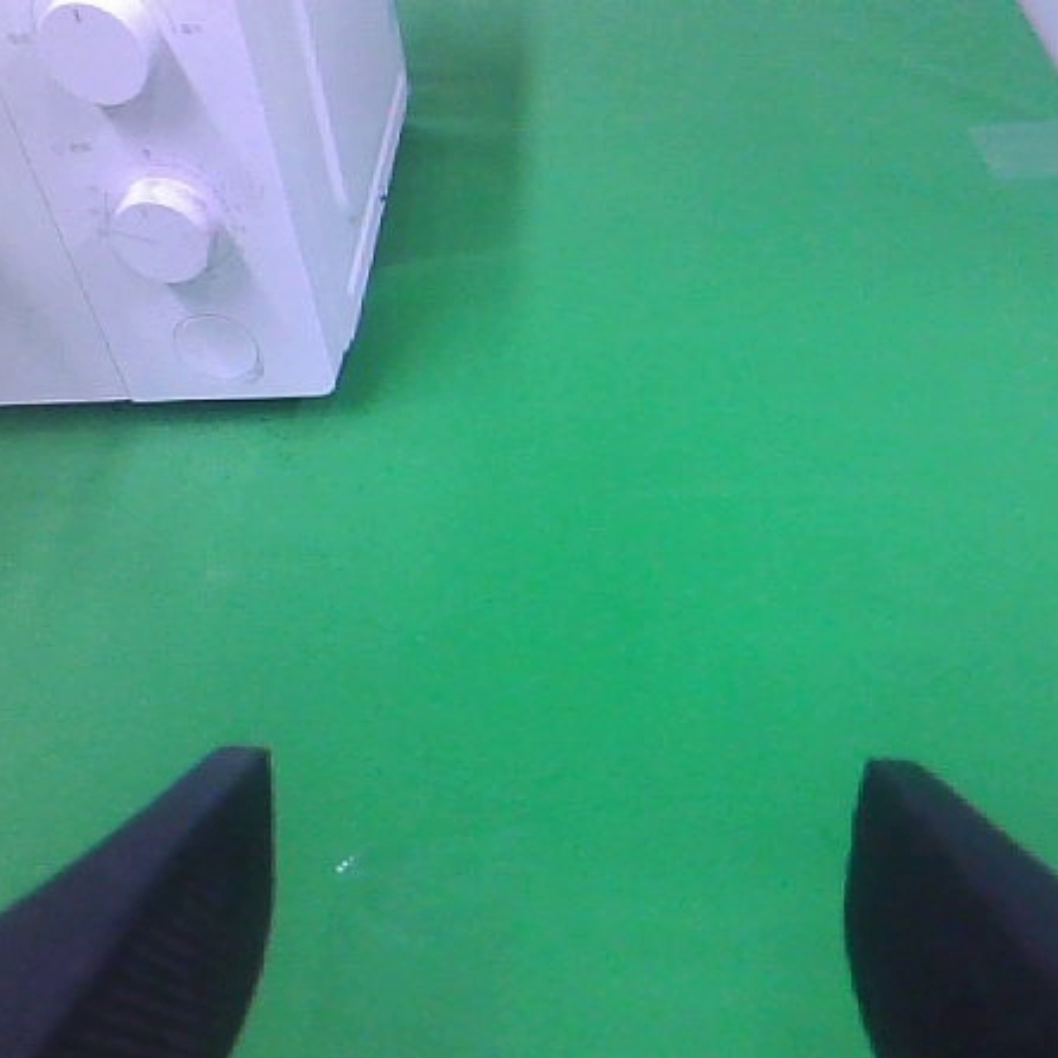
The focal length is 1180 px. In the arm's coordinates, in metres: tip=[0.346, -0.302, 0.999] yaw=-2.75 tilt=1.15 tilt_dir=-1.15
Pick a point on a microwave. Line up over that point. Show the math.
Microwave: at (79, 200)
Where the gripper would land: below the image
Offset right in the image ≈ -0.186 m
Offset up in the image ≈ 0.345 m
Image right, in the arm's axes = (cos(yaw), sin(yaw)) = (cos(-2.75), sin(-2.75)) = (-0.924, -0.382)
Image up, in the arm's axes = (-sin(yaw), cos(yaw)) = (0.382, -0.924)
Move = offset right · image right + offset up · image up = -0.186 · (-0.924, -0.382) + 0.345 · (0.382, -0.924) = (0.304, -0.248) m
New position = tip + move = (0.346, -0.302) + (0.304, -0.248) = (0.650, -0.550) m
Distance to move = √(0.304² + (-0.248)²) = 0.392 m
Lined up before moving (within 0.02 m)? 0.392 ≥ 0.02, so no
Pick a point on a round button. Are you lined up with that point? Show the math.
Round button: at (101, 46)
Where the gripper would land: below the image
Offset right in the image ≈ -0.151 m
Offset up in the image ≈ 0.328 m
Image right, in the arm's axes = (cos(yaw), sin(yaw)) = (cos(-2.75), sin(-2.75)) = (-0.924, -0.382)
Image up, in the arm's axes = (-sin(yaw), cos(yaw)) = (0.382, -0.924)
Move = offset right · image right + offset up · image up = -0.151 · (-0.924, -0.382) + 0.328 · (0.382, -0.924) = (0.265, -0.245) m
New position = tip + move = (0.346, -0.302) + (0.265, -0.245) = (0.611, -0.547) m
Distance to move = √(0.265² + (-0.245)²) = 0.361 m
Lined up (within 0.02 m)? 0.361 ≥ 0.02, so no
